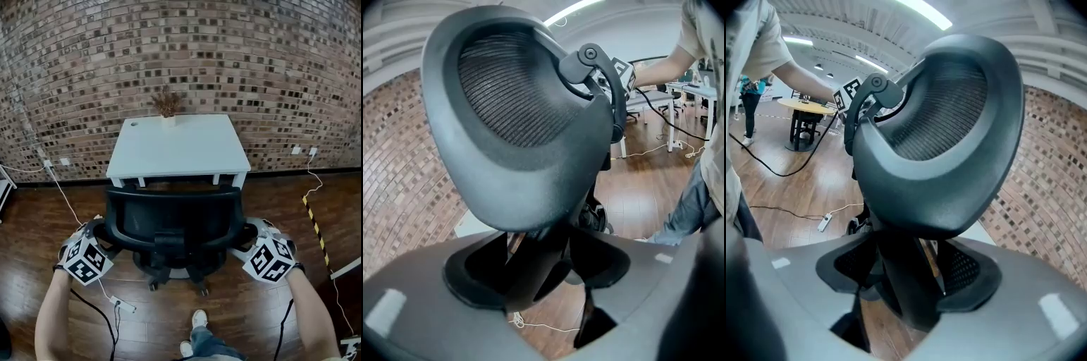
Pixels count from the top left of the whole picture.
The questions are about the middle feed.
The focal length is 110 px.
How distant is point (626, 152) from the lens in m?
1.40

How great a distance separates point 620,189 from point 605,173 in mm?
360

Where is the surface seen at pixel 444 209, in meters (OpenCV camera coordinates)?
(-0.886, 0.269, 0.722)

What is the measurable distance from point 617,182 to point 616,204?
12.72 inches

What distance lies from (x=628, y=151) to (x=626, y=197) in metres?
0.88

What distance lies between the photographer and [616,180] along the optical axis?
119.7cm

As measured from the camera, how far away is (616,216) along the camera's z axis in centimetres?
92.3

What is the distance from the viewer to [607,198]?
1.12 m

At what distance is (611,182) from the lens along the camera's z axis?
123.4cm

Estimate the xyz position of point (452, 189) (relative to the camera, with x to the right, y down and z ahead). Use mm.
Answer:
(-844, 86, 804)

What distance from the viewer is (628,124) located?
1.91 meters

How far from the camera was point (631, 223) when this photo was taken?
791mm

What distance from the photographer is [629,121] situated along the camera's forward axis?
1992 mm
